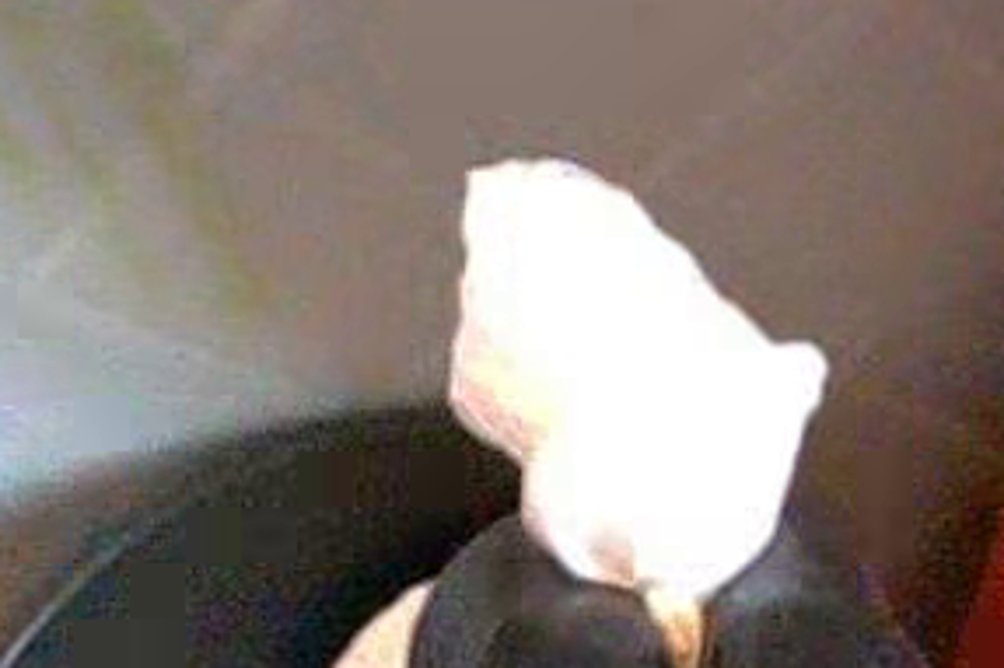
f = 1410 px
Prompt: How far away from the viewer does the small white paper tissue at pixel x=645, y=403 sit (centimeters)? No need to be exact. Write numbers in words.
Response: Eight centimetres.

